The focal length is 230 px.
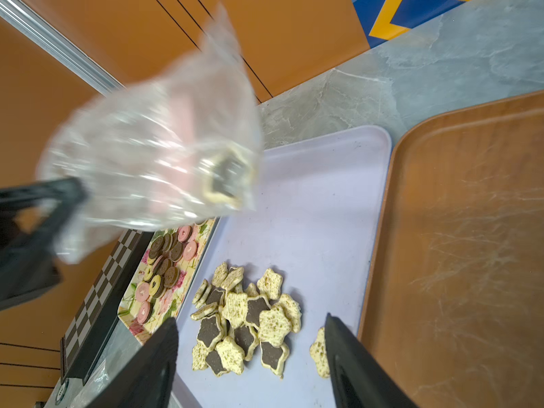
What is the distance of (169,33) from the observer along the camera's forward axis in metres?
0.43

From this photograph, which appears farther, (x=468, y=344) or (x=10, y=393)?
(x=10, y=393)

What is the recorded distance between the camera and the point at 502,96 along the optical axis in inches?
7.70

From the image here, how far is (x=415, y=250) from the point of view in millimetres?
177

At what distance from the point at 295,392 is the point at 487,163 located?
211 mm

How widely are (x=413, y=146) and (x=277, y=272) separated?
169mm

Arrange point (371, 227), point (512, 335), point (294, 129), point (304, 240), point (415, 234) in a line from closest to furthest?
point (512, 335), point (415, 234), point (371, 227), point (304, 240), point (294, 129)

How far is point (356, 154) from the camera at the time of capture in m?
0.25

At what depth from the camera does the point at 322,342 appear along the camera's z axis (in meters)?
0.18

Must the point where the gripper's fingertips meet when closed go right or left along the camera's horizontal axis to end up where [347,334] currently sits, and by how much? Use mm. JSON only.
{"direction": "right", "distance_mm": 34}

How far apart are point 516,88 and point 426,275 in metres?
0.15

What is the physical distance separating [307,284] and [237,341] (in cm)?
8.4

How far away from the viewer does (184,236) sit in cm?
39.4

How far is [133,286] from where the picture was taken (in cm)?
43.1

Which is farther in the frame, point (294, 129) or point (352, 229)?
point (294, 129)

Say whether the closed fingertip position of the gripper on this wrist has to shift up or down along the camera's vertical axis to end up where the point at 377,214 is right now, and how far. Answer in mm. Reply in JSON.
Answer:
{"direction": "up", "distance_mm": 41}

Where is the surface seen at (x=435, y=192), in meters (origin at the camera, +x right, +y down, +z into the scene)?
(0.124, -0.008, 0.188)

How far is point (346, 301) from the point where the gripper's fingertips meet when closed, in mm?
117

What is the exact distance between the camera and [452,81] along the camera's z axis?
0.750ft

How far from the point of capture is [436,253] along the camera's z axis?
0.17 m

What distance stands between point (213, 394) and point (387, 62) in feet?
1.31

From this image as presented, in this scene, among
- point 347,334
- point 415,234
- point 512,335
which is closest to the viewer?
point 347,334

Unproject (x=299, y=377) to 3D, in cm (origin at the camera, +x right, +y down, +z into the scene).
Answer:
(2.0, 12.6, 18.4)

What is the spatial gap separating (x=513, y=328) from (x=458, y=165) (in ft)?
0.34

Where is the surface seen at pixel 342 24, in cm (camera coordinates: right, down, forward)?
(10.2, -24.9, 34.4)

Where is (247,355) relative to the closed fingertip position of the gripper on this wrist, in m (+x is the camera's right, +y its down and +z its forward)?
(-0.015, 0.078, 0.111)

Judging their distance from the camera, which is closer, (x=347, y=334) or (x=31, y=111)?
(x=347, y=334)
